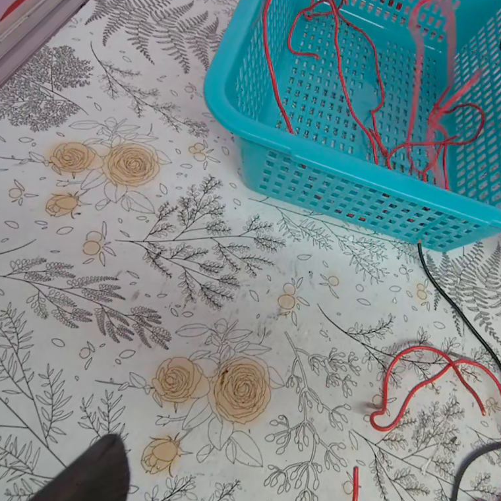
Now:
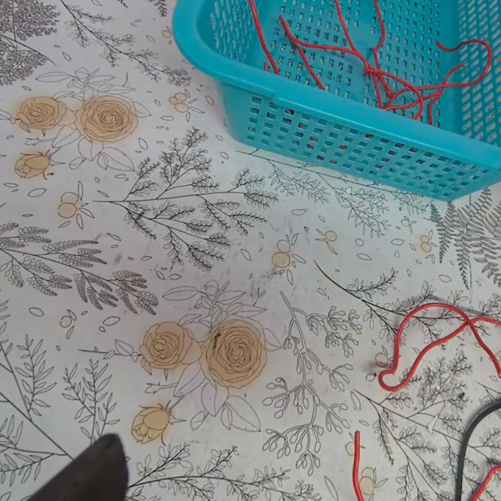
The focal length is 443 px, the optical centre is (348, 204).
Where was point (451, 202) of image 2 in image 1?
[446, 253]
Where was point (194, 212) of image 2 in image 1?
[207, 254]
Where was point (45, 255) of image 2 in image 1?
[69, 289]
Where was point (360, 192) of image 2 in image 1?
[361, 241]
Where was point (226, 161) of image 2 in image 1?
[239, 208]
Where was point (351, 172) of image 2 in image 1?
[353, 222]
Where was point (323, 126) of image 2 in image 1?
[330, 180]
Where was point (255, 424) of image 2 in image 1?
[258, 460]
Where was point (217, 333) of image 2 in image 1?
[224, 370]
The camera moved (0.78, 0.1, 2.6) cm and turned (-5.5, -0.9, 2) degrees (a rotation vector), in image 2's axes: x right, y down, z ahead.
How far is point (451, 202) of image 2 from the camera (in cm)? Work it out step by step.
Match in image 1: (446, 253)
Lens distortion: small
Without the rotation = (446, 253) rotated by (5.5, 0.9, -2) degrees = (454, 207)
Parallax in y = 207 - 202 = 5 px, too small to triangulate
Estimated depth ≈ 38.1 cm
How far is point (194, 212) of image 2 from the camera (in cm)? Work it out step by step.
Match in image 1: (207, 254)
Lens distortion: small
Without the rotation = (207, 254) rotated by (5.5, 0.9, -2) degrees = (217, 216)
Parallax in x = 217 - 194 = 23 px
Pixels from centre = 217 - 348 = -131 px
Depth = (focal length * move right - pixels from centre * move ahead) / parallax = (443 * 0.78 - (-131) * 2.6) / 23 = (345.54 - (-340.6)) / 23 = 686.14 / 23 = 29.8 cm
